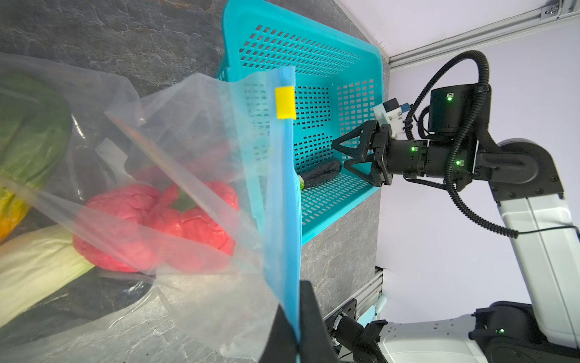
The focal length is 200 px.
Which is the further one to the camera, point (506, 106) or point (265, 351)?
point (506, 106)

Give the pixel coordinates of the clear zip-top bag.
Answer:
(188,132)

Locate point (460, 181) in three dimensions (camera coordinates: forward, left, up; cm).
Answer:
(28.7, -23.6, -0.3)

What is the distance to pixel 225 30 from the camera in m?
0.179

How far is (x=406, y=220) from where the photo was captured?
28.24 inches

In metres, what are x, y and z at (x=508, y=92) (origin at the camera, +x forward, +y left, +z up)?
(0.549, -0.580, 0.218)

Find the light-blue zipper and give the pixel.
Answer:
(287,188)

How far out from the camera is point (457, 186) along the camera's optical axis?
292 mm

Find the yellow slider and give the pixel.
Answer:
(285, 103)

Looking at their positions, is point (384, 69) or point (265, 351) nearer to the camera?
point (265, 351)

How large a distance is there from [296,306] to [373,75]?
0.446 m

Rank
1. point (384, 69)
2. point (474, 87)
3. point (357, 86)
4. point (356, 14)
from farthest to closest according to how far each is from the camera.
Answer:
point (384, 69) → point (356, 14) → point (357, 86) → point (474, 87)

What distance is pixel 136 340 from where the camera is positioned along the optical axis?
0.237 meters

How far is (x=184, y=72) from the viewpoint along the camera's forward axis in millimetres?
253

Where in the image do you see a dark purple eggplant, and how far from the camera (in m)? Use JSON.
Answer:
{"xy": [320, 169], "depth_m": 0.406}

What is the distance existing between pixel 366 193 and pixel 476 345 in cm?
26.9

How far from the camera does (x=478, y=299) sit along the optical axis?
1.952ft

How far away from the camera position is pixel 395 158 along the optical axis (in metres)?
0.330

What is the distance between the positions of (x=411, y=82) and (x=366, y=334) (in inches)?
28.72

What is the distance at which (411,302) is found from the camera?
71.8 cm

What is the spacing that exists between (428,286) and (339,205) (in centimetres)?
58.1
